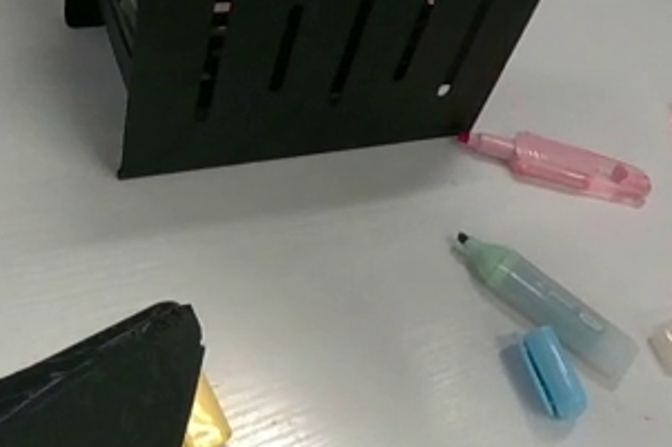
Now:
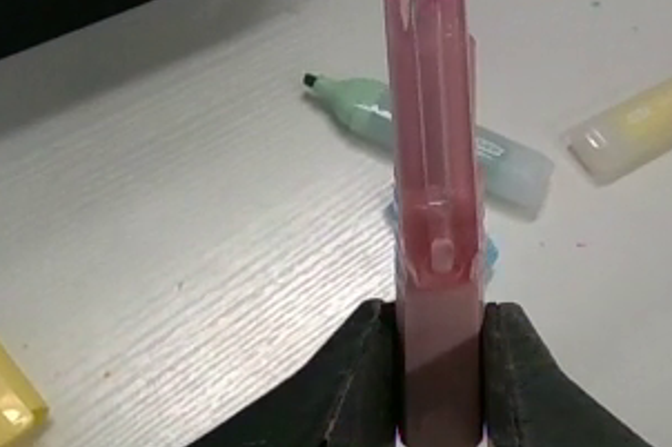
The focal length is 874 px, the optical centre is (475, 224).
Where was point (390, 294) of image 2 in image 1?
[496, 419]
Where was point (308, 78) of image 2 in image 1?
[461, 236]
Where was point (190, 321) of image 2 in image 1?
[342, 398]
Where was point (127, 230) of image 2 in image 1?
[307, 316]
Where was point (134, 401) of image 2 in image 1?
out of view
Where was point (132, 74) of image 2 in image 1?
[329, 200]
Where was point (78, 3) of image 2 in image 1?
[306, 138]
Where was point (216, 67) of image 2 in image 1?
[392, 210]
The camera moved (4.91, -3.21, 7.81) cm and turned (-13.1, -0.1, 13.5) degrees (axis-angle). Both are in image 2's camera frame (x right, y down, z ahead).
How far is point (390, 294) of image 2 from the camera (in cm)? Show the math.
Match in image 1: (496, 419)
Lens distortion: small
Corrected for the turn = (496, 419) rotated by (13.1, 0.1, -13.5) degrees = (518, 208)
Disparity in x = 518 - 390 = 128 px
Pixels from centre = 518 - 475 = 43 px
Depth = (focal length × move right - pixels from centre × move ahead) / disparity = (874 × 4.91 - 43 × 7.81) / 128 = (4291.34 - 335.83) / 128 = 3955.51 / 128 = 30.9 cm
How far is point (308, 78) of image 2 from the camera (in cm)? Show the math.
Match in image 1: (461, 236)
Lens distortion: small
Corrected for the turn = (461, 236) rotated by (13.1, 0.1, -13.5) degrees = (442, 38)
Disparity in x = 442 - 308 = 134 px
Pixels from centre = 442 - 475 = -33 px
Depth = (focal length × move right - pixels from centre × move ahead) / disparity = (874 × 4.91 - (-33) × 7.81) / 134 = (4291.34 - (-257.73)) / 134 = 4549.07 / 134 = 33.9 cm
